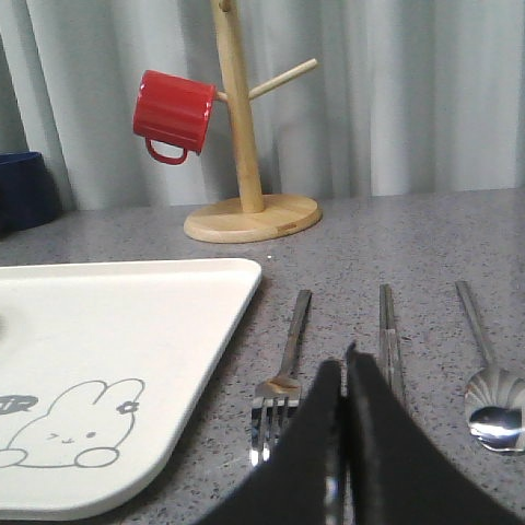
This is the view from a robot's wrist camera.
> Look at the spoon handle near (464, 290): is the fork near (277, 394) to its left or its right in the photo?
Left.
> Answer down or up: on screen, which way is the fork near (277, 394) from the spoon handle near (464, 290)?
Down.
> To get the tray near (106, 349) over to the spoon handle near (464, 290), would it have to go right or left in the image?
Right.
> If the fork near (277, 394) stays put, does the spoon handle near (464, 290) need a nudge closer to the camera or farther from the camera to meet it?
Closer.
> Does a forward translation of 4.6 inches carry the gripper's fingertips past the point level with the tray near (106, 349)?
Nope.
